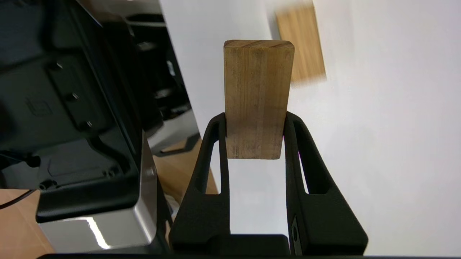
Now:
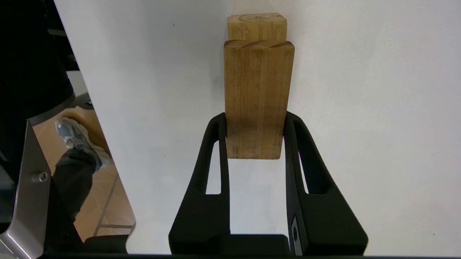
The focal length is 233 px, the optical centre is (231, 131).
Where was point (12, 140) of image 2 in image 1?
[135, 140]
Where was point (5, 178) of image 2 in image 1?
[133, 166]
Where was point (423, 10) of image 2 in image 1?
out of view
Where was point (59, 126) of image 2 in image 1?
hidden
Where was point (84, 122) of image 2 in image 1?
hidden
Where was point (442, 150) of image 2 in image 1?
out of view
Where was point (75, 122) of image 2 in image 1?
hidden
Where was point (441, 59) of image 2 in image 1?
out of view
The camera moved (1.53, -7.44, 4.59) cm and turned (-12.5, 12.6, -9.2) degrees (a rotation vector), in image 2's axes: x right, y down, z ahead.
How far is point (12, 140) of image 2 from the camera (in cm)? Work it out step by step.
Same point in image 1: (135, 140)
Lens distortion: small
Without the rotation = (135, 140) rotated by (12.5, -12.6, 9.2) degrees = (69, 64)
Disparity in y = 64 - 140 = -76 px
Pixels from centre = 64 - 131 = -67 px
Depth = (focal length × move down - pixels from centre × move ahead) / disparity = (233 × (-7.44) - (-67) × 4.59) / (-76) = (-1733.52 - (-307.53)) / (-76) = -1425.99 / (-76) = 18.8 cm
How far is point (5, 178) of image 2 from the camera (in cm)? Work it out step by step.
Same point in image 1: (133, 166)
Lens distortion: small
Without the rotation = (133, 166) rotated by (12.5, -12.6, 9.2) degrees = (65, 93)
Disparity in y = 93 - 178 = -85 px
Pixels from centre = 93 - 131 = -38 px
Depth = (focal length × move down - pixels from centre × move ahead) / disparity = (233 × (-7.44) - (-38) × 4.59) / (-85) = (-1733.52 - (-174.42)) / (-85) = -1559.1 / (-85) = 18.3 cm
